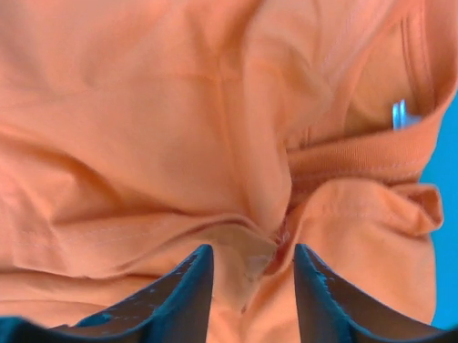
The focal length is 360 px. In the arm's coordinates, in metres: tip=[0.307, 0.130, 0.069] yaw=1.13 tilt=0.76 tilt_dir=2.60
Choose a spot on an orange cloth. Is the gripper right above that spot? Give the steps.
Orange cloth: at (154, 122)
Where the gripper would land: (247, 235)
Offset right in the image ≈ -0.047 m
Offset up in the image ≈ 0.056 m
Image right, in the arm's axes = (cos(yaw), sin(yaw)) = (cos(1.13), sin(1.13)) = (0.427, 0.904)
Image up, in the arm's axes = (-sin(yaw), cos(yaw)) = (-0.904, 0.427)
Move = offset right × image right + offset up × image up = -0.047 × (0.427, 0.904) + 0.056 × (-0.904, 0.427) = (-0.071, -0.019) m
New position = tip + move = (0.307, 0.130) + (-0.071, -0.019) = (0.236, 0.111) m
Distance to move = √((-0.071)² + (-0.019)²) = 0.073 m
Lined up (within 0.02 m)? 0.073 ≥ 0.02, so no
